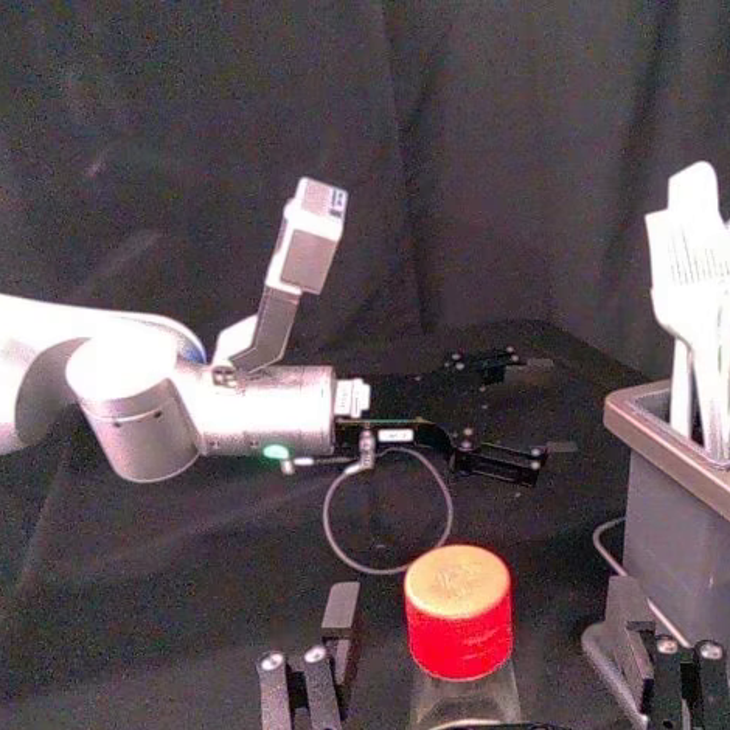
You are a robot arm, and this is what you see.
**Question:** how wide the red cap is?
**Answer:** 2.9 cm

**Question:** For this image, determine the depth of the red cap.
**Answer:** 15.4 cm

